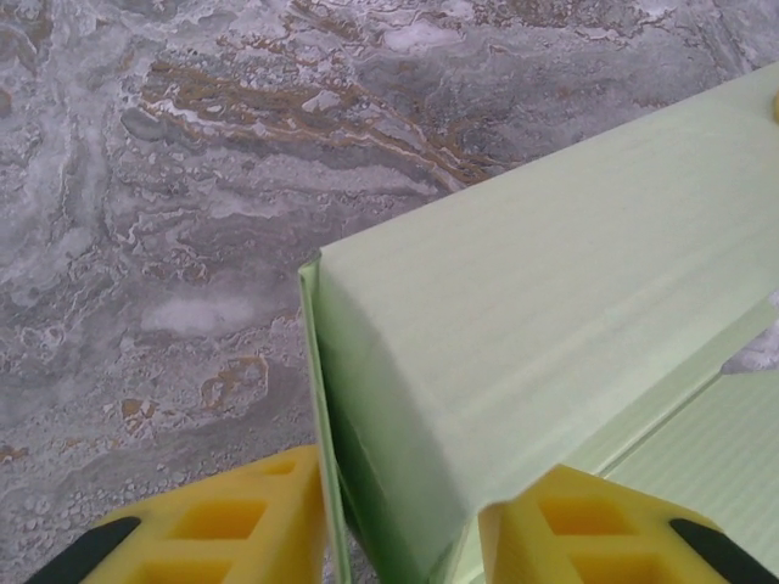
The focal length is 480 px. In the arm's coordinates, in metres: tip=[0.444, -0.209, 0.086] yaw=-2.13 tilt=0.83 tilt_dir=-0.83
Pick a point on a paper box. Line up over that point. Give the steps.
Paper box: pixel (548, 316)
Going straight down, the gripper lands at: (402, 472)
Offset right in the picture ≈ 0.024 m
Offset up in the picture ≈ 0.028 m
Picture right, in the arm's axes = (cos(yaw), sin(yaw)) = (cos(-2.13), sin(-2.13)) = (-0.531, -0.848)
Picture up, in the arm's axes = (-sin(yaw), cos(yaw)) = (0.848, -0.531)
Move = offset right × picture right + offset up × picture up = 0.024 × (-0.531, -0.848) + 0.028 × (0.848, -0.531) = (0.011, -0.035) m
Goal = tip + move = (0.444, -0.209) + (0.011, -0.035) = (0.455, -0.244) m
Length of the move = √(0.011² + (-0.035)²) = 0.037 m
Lined up before the move (within 0.02 m)? 0.037 ≥ 0.02, so no
